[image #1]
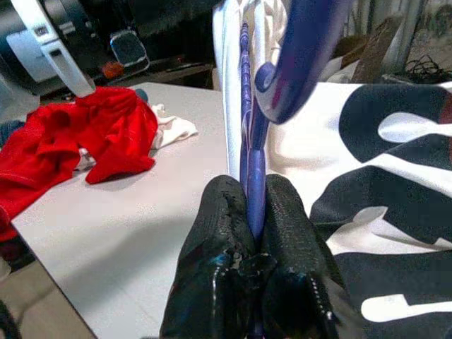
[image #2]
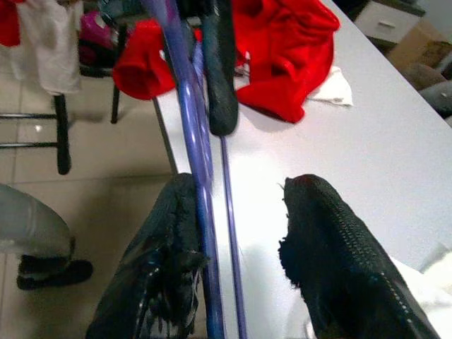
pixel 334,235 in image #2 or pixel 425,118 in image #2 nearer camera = Pixel 334,235 in image #2
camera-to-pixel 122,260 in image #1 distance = 321 mm
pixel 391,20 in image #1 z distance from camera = 1129 mm
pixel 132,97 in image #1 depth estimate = 566 mm
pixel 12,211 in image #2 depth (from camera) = 402 mm
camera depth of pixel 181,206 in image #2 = 76 mm
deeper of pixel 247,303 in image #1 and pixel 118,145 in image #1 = Pixel 118,145 in image #1
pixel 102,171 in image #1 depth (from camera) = 482 mm
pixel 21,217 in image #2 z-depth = 417 mm
